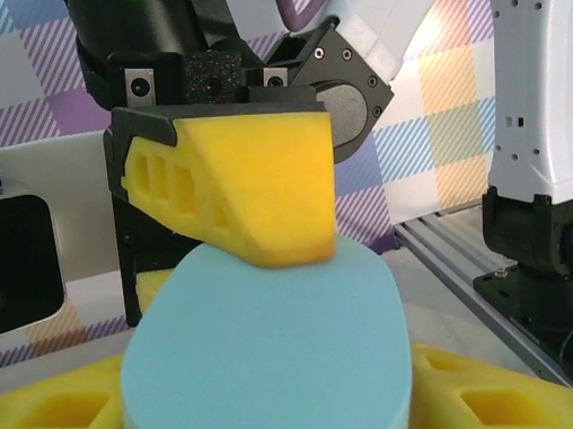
Query: I need the depth offset of the surface at column 368, row 198 relative to the case at column 264, row 346, please. (in inches) No need to be exact.
Result: About 26 in
Query: I need the depth offset of the surface at column 474, row 265 relative to the surface at column 541, row 368, please. (in inches) No need to be exact.
Result: About 7 in
Query: I need the depth offset of the surface at column 58, row 5 relative to the surface at column 289, row 242, please. (in inches) No need to be exact.
Result: About 19 in
